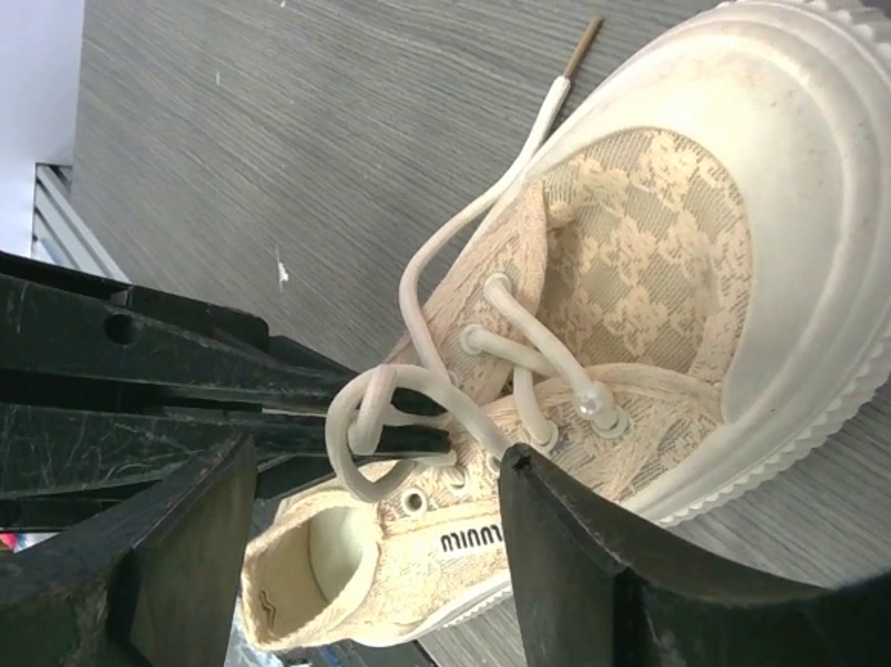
gripper lateral delta to the shoe at (704, 264) - right 73 mm
